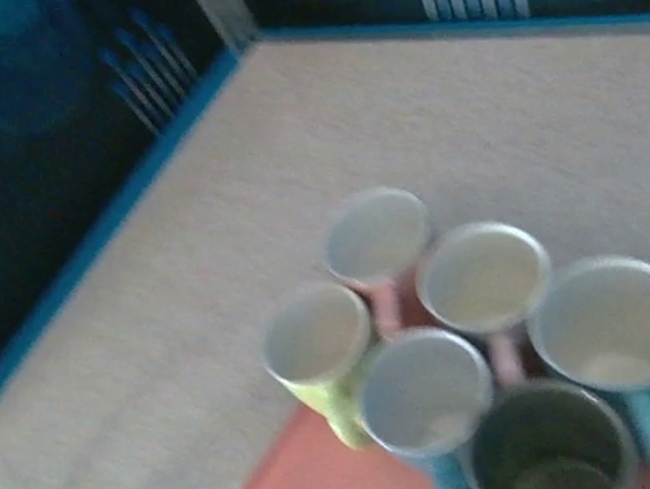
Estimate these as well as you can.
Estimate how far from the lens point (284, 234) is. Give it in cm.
Roughly 67.5 centimetres
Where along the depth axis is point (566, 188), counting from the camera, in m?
Roughly 0.565 metres
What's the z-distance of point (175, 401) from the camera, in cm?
Roughly 59.9 centimetres
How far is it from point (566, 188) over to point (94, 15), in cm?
Roughly 61.0 centimetres
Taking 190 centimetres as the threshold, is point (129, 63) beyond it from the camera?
Nope
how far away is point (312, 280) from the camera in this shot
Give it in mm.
Roughly 620 millimetres
